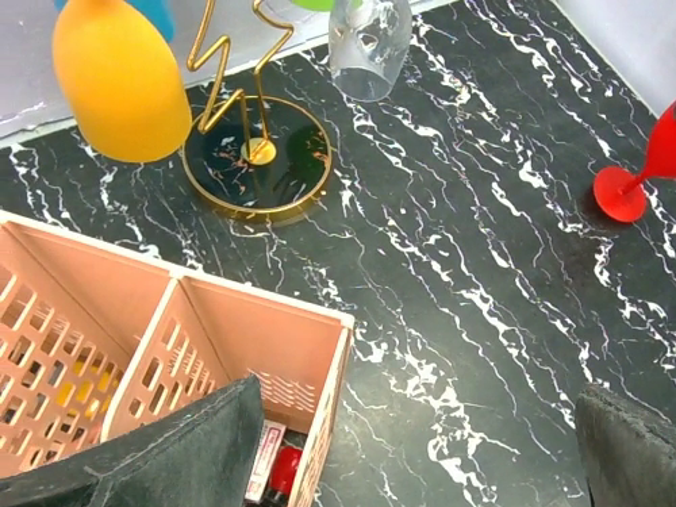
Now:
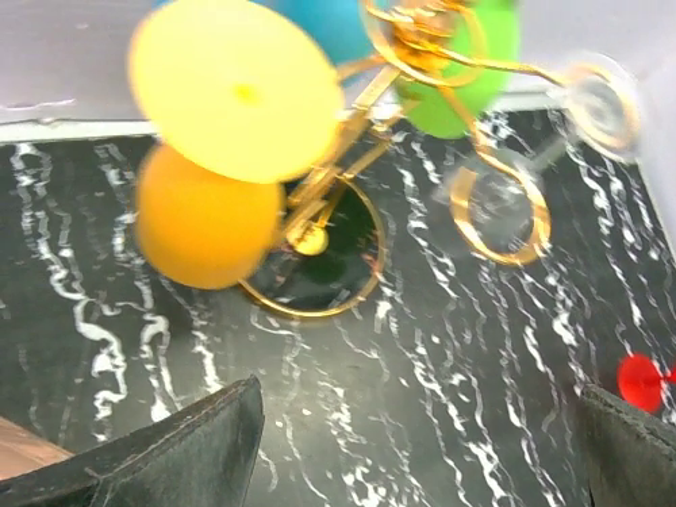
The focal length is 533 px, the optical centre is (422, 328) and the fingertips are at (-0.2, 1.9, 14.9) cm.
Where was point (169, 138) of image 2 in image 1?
out of view
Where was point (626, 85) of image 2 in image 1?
out of view
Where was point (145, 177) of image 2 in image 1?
[53, 56]
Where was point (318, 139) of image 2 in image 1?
out of view
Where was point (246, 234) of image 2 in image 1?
[150, 76]
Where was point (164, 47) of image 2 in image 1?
out of view
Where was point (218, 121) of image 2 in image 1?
out of view
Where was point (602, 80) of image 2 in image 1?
out of view
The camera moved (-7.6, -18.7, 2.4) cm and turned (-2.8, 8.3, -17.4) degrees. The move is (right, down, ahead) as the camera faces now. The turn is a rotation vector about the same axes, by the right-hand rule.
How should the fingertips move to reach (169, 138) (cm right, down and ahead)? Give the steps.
In image 1: out of view, so can't triangulate
Estimated depth ≈ 18.8 cm
Right of the camera ≈ -9.1 cm
Down from the camera ≈ -6.8 cm
Offset = (right, down, depth) - fingertips = (-9.1, -6.8, 18.8) - (-0.2, 1.9, 14.9) = (-8.9, -8.7, 3.9) cm
Between the fingers? no
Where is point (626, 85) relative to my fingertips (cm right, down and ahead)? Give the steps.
In image 1: out of view, so can't triangulate
Estimated depth ≈ 30.6 cm
Right of the camera ≈ 11.9 cm
Down from the camera ≈ -14.1 cm
Offset = (right, down, depth) - fingertips = (11.9, -14.1, 30.6) - (-0.2, 1.9, 14.9) = (12.1, -16.0, 15.7) cm
Between the fingers? no
